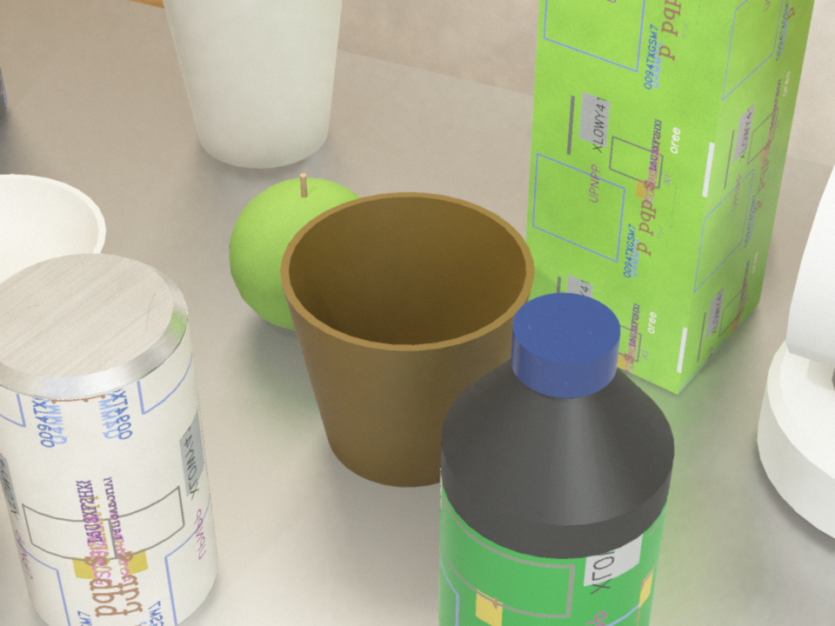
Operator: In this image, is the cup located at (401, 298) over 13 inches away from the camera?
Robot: Yes
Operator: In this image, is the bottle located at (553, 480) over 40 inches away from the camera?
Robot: No
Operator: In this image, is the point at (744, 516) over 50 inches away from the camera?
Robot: No
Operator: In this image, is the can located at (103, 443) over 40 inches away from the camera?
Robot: No
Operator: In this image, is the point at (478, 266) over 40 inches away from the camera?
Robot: No
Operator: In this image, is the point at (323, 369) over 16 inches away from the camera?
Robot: Yes
